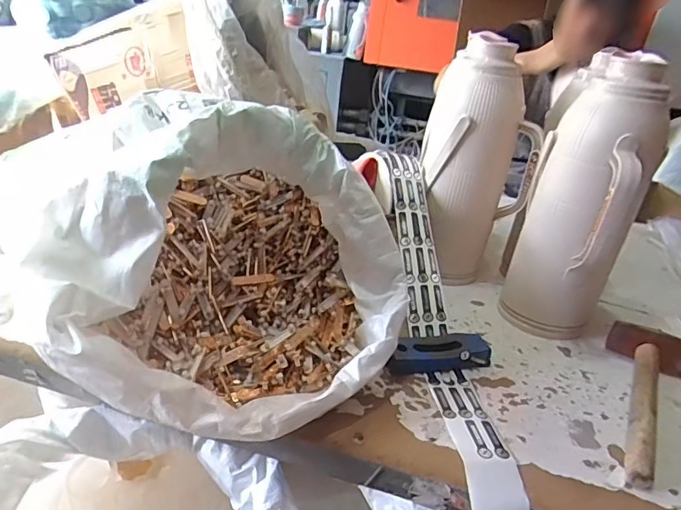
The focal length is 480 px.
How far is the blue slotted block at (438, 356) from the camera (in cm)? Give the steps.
Edge pixels: (387, 361), (491, 351)
Physical span ≈ 13.3 cm
Span in the image = √((491 - 387)² + (361 - 351)²) = 104 px
Distance = focal length × physical span / span in the image = 480 × 13.3 / 104 = 61.4 cm
